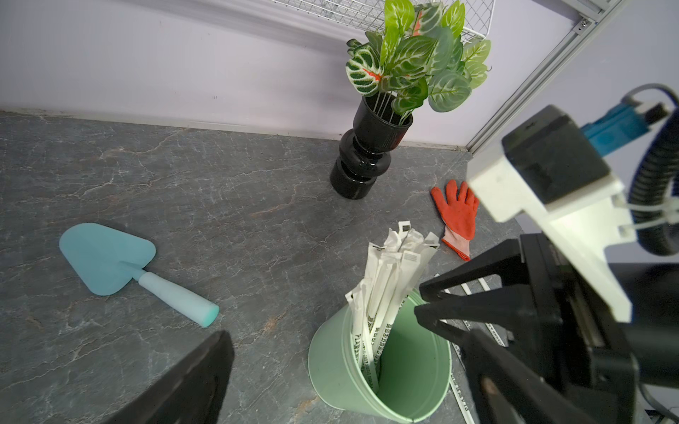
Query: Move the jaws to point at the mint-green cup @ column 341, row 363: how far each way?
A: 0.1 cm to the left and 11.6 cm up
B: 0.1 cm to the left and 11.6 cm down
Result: B
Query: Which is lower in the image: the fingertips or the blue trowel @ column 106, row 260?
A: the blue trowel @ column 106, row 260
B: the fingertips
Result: B
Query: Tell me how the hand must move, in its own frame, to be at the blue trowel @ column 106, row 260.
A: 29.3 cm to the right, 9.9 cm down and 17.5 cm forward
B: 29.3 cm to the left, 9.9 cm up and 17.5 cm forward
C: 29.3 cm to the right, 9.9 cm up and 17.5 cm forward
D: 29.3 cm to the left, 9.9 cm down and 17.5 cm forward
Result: D
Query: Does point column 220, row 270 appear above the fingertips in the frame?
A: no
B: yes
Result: B
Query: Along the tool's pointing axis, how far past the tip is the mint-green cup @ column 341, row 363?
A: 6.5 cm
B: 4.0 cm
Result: A
